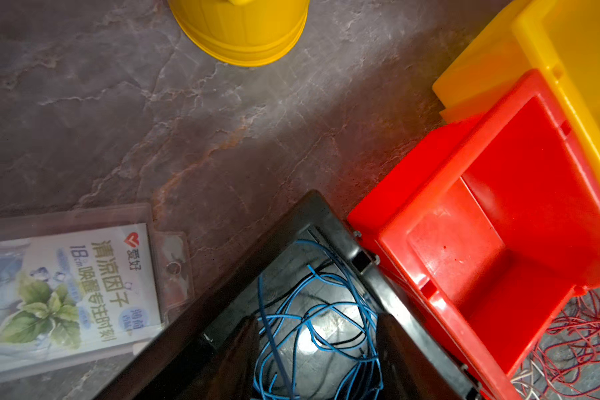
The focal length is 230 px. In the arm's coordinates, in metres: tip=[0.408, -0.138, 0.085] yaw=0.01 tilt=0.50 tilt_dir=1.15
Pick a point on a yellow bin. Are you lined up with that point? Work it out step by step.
Yellow bin: pixel (576, 39)
Where the gripper would land: (296, 271)
Gap right in the image: about 0.218 m
Gap up in the image: about 0.164 m
Image right, in the arm's axes = (cos(yaw), sin(yaw)) = (cos(0.01), sin(0.01)) = (1.000, 0.010)
Image up, in the arm's axes = (-sin(yaw), cos(yaw)) = (-0.010, 1.000)
Move = gap right * image right + gap up * image up = 0.218 * (1.000, 0.010) + 0.164 * (-0.010, 1.000) = (0.216, 0.166) m
New position = tip + move = (0.408, -0.138) + (0.216, 0.166) = (0.624, 0.028) m
Distance to move = sqrt(0.216^2 + 0.166^2) = 0.272 m
Lined up (within 0.02 m)? 0.272 >= 0.02, so no
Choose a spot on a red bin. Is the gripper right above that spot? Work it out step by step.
Red bin: pixel (490, 225)
Where the gripper would land: (296, 271)
Gap right in the image: about 0.176 m
Gap up in the image: about 0.024 m
Image right, in the arm's axes = (cos(yaw), sin(yaw)) = (cos(0.01), sin(0.01)) = (1.000, 0.010)
Image up, in the arm's axes = (-sin(yaw), cos(yaw)) = (-0.010, 1.000)
Move = gap right * image right + gap up * image up = 0.176 * (1.000, 0.010) + 0.024 * (-0.010, 1.000) = (0.176, 0.026) m
New position = tip + move = (0.408, -0.138) + (0.176, 0.026) = (0.584, -0.112) m
Distance to move = sqrt(0.176^2 + 0.026^2) = 0.178 m
Lined up (within 0.02 m)? 0.178 >= 0.02, so no
